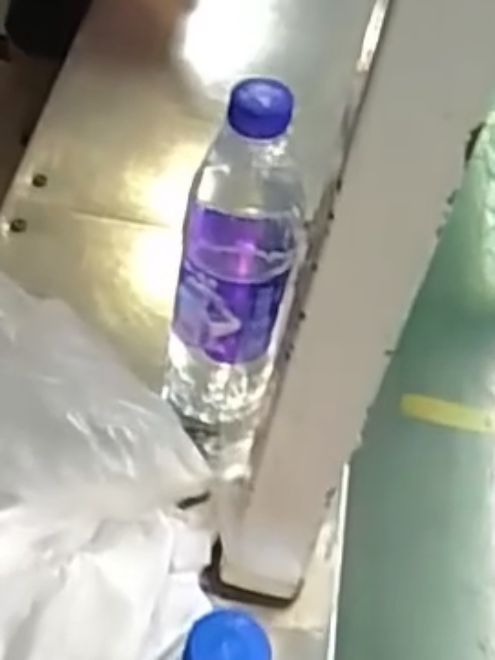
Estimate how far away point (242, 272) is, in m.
0.553
